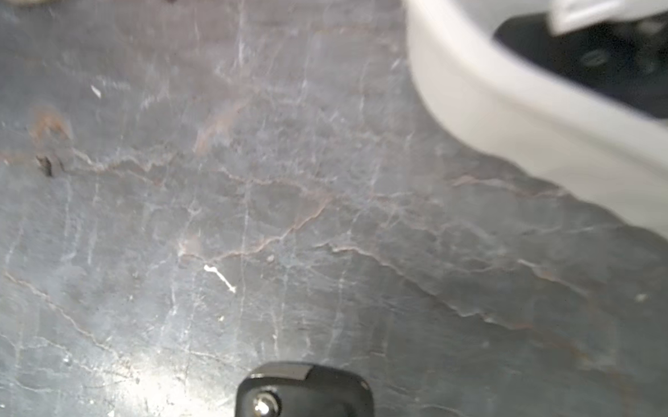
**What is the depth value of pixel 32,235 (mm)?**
153

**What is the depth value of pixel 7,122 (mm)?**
161

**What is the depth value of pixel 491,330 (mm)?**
132

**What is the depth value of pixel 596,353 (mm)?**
129

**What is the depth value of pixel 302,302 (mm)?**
139

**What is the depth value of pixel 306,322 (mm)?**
138

